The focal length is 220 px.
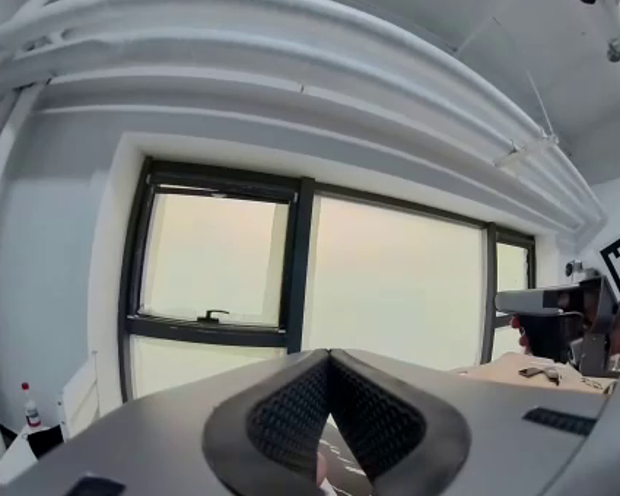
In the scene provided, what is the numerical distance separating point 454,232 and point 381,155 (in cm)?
99.4

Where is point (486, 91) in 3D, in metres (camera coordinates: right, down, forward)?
(0.720, -0.657, 0.627)

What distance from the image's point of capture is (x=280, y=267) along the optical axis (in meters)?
1.238

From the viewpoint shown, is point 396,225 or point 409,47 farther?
point 396,225

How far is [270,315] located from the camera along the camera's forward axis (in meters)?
1.203

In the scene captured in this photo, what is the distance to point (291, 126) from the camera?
973 mm

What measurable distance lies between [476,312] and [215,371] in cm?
197.9

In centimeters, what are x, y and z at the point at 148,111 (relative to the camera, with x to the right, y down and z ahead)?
(-78.1, -63.6, 82.7)

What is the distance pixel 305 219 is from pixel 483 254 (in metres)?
1.618

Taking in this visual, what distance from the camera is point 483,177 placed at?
1259 millimetres

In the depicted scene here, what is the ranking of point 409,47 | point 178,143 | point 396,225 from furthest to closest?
point 396,225 > point 178,143 > point 409,47

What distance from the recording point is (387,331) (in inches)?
52.85

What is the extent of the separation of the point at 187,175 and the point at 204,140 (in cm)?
31.0

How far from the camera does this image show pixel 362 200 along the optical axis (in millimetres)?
1358

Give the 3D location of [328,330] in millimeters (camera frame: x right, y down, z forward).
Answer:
(108, 492, 1263)

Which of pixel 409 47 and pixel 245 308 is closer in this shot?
pixel 409 47

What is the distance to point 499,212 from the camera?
130.0 cm

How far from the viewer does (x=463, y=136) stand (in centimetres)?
89.8

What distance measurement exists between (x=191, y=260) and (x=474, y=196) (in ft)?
5.893

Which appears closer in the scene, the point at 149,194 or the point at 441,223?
the point at 149,194

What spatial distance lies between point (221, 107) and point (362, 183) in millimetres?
841

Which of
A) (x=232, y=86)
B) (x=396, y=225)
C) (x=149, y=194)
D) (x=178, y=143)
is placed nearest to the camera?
(x=232, y=86)

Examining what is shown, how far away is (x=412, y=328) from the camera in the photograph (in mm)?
1384
